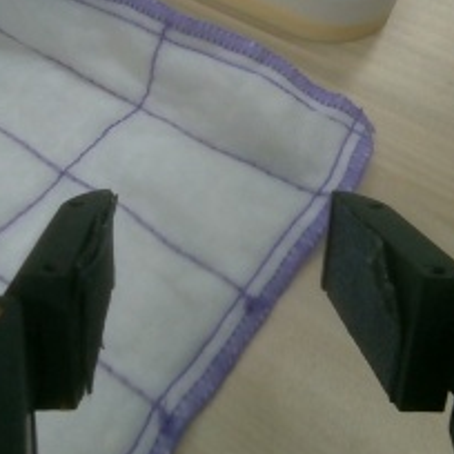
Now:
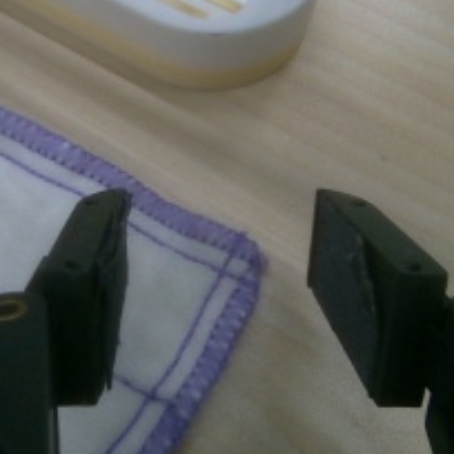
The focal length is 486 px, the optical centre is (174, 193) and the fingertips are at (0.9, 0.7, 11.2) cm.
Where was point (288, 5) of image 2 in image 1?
out of view
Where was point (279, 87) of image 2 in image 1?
[377, 43]
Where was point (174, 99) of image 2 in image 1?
[307, 47]
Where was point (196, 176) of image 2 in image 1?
[330, 83]
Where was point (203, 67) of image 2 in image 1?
[331, 20]
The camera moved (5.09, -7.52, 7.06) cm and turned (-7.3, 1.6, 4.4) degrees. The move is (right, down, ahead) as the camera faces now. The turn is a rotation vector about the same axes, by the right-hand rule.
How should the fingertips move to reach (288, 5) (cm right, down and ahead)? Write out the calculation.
Match in image 1: out of view, so can't triangulate
Depth by eye ≈ 13.1 cm
Right of the camera = (x - centre x) · depth / focal length = (288 - 174) · 13.1 / 486 = 3.1 cm
Down from the camera = (y - centre y) · depth / focal length = (5 - 193) · 13.1 / 486 = -5.1 cm
Offset = (right, down, depth) - fingertips = (3.1, -5.1, 13.1) - (0.9, 0.7, 11.2) = (2.2, -5.8, 1.9) cm
Between the fingers? no
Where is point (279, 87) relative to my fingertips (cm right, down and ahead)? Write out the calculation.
Match in image 1: (377, 43)
Lens distortion: small
With the camera's turn undone = (377, 43) rotated by (7.3, -1.6, -4.4) degrees = (356, -41)
Parallax in y = -41 - 87 = -128 px
Pixels from centre = -41 - 193 = -234 px
Depth = (focal length · move down - pixels from centre · move ahead) / parallax = (486 · (-7.52) - (-234) · 7.06) / (-128) = (-3654.72 - (-1652.04)) / (-128) = -2002.68 / (-128) = 15.6 cm
Right of the camera = (x - centre x) · depth / focal length = (279 - 174) · 15.6 / 486 = 3.4 cm
Down from the camera = (y - centre y) · depth / focal length = (87 - 193) · 15.6 / 486 = -3.4 cm
Offset = (right, down, depth) - fingertips = (3.4, -3.4, 15.6) - (0.9, 0.7, 11.2) = (2.5, -4.1, 4.4) cm
Between the fingers? no
